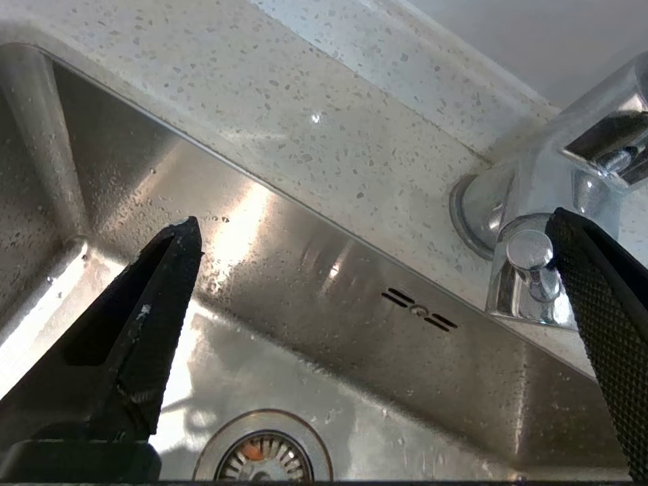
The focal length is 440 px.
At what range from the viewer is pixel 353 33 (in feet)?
0.813

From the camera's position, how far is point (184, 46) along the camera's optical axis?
22.1 cm

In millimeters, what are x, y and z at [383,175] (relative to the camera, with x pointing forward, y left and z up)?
(231, -31, 36)

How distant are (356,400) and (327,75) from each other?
0.285m

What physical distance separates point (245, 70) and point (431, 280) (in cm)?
14.5

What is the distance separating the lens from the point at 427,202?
233mm

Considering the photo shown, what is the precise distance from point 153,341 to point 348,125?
0.175 m

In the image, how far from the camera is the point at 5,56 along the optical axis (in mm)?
206

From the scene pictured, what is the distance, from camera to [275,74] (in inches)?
9.09

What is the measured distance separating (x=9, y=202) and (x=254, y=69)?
0.172 metres

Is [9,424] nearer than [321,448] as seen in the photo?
Yes

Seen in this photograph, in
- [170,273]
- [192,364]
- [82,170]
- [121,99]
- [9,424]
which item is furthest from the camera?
[192,364]

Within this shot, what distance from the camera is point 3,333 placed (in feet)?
1.067

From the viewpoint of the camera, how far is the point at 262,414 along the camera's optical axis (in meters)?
0.366

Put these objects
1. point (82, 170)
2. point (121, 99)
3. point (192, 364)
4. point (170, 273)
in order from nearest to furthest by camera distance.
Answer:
point (170, 273) < point (121, 99) < point (82, 170) < point (192, 364)

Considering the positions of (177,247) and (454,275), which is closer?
(177,247)

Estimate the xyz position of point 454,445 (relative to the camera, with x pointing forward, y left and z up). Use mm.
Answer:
(417, -127, -198)

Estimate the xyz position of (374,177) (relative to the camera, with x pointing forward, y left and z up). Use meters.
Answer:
(0.229, -0.027, 0.034)

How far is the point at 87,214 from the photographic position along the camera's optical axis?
328 mm

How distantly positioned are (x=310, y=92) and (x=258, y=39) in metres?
0.040

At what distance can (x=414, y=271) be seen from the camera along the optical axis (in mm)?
226

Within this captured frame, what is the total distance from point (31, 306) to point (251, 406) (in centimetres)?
18.7

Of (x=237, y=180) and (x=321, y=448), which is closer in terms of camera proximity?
(x=237, y=180)
